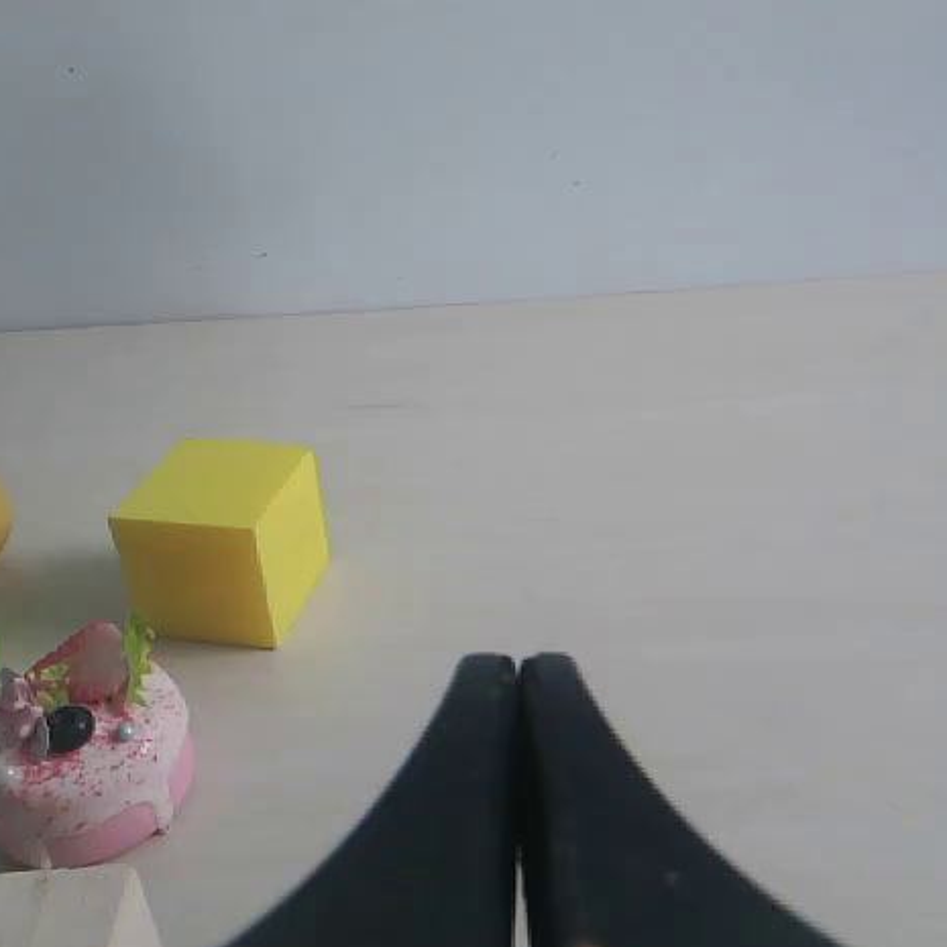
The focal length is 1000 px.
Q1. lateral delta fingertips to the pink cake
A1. From here, 12.6 centimeters to the left.

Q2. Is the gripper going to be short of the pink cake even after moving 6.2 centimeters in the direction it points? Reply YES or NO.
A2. YES

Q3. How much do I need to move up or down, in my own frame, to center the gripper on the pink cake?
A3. The pink cake is 11.9 centimeters down.

